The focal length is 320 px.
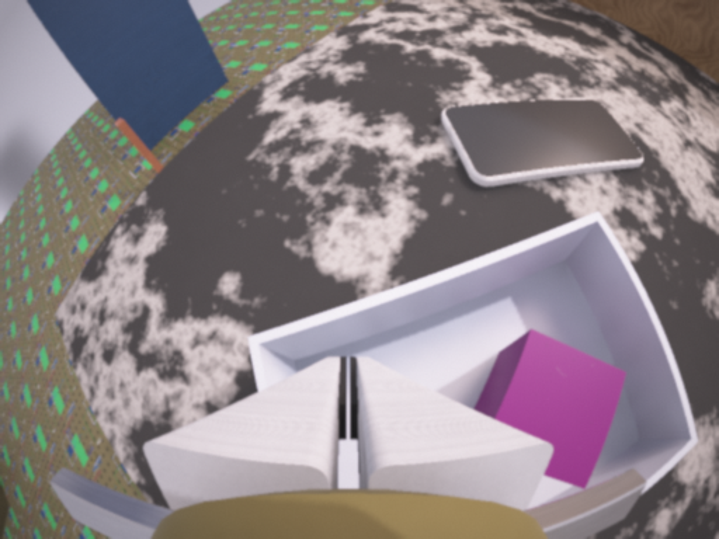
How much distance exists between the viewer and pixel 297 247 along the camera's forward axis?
17.7 cm

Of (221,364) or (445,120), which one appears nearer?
(221,364)

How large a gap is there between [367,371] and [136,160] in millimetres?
2135

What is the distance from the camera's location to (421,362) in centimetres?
13.7

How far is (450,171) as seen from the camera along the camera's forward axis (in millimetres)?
184

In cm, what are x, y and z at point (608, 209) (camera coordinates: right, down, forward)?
(15.9, -3.8, 15.6)

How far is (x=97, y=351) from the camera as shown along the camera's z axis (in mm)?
171

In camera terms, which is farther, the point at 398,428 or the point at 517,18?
the point at 517,18

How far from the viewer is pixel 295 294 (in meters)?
0.165

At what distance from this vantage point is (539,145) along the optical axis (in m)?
0.174

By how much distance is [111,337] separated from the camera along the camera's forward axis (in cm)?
17.3

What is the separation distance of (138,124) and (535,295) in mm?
2039

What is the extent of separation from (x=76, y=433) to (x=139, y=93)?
177.3cm

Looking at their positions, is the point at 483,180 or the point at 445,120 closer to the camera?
the point at 483,180

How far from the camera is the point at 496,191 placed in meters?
0.173

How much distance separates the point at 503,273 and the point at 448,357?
1.77 inches

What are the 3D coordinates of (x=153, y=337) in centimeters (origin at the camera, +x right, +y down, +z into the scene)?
(-13.0, 4.3, 16.8)
